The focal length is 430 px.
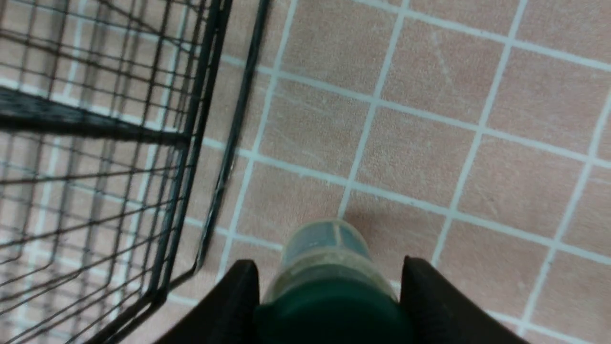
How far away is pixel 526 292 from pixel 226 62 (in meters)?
0.178

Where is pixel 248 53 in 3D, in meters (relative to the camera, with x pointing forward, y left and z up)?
(0.200, 0.030, 0.058)

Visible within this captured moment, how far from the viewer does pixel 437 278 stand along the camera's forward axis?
3.95 inches

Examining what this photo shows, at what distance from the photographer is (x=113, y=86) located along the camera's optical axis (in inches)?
8.08

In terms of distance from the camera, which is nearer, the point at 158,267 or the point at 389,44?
the point at 158,267

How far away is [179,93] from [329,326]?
0.150m

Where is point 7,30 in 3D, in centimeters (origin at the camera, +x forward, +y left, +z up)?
(20.6, 14.7, 7.1)

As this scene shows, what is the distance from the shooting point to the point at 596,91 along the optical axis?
192 millimetres

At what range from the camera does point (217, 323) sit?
8.3cm

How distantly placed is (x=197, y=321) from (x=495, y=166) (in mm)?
160

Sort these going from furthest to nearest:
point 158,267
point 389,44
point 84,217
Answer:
point 84,217 > point 389,44 > point 158,267

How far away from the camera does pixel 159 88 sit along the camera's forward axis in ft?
0.674

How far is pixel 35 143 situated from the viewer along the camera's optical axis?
0.700ft

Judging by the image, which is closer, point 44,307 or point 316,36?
point 316,36

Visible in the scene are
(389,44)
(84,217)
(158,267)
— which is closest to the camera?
(158,267)

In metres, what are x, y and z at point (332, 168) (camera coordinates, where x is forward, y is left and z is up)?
(0.206, -0.009, 0.005)

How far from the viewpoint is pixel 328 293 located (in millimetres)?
92

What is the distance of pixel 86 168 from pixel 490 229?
0.197 metres

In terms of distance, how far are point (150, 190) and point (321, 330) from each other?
5.87 inches

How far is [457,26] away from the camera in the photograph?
7.60 inches

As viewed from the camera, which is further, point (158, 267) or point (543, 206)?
point (543, 206)

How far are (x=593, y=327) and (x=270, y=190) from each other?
166 millimetres

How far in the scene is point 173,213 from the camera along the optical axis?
16.8 cm
